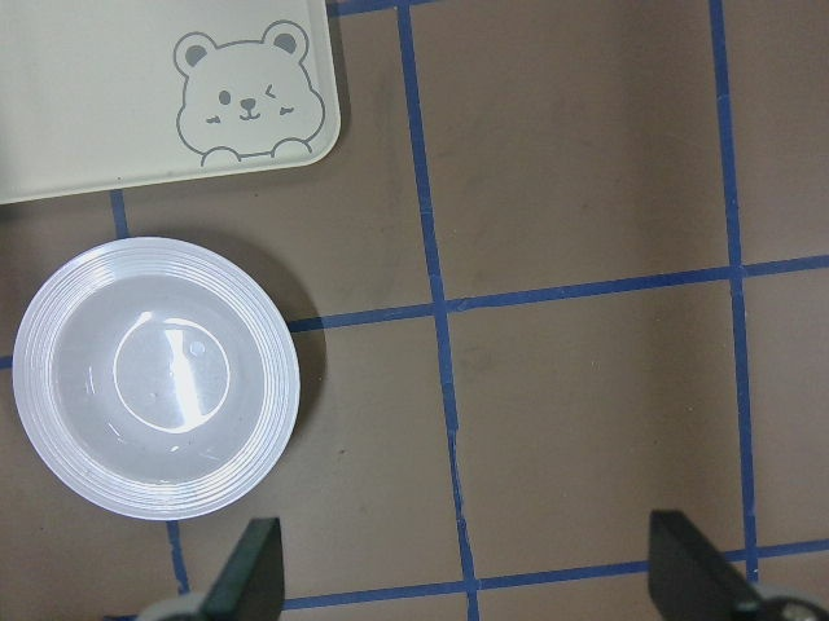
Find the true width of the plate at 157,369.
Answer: 8.7in
